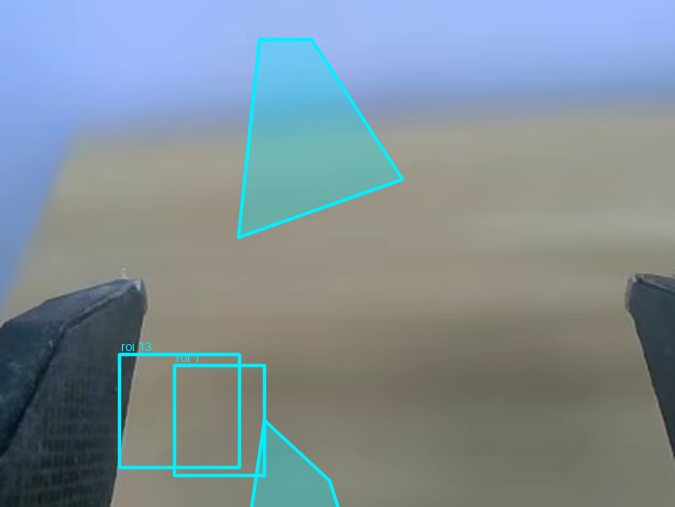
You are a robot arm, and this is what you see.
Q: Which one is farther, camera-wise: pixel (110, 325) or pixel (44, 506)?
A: Pixel (110, 325).
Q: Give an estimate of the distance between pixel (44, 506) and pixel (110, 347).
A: About 0.9 inches.
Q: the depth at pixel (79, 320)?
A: About 3.1 inches.
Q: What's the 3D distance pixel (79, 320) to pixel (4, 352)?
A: About 0.3 inches.
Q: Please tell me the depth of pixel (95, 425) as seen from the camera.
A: About 3.1 inches.
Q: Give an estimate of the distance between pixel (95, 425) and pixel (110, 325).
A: About 0.5 inches.
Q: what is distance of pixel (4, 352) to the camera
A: About 2.8 inches.
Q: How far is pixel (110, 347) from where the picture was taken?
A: About 3.4 inches.
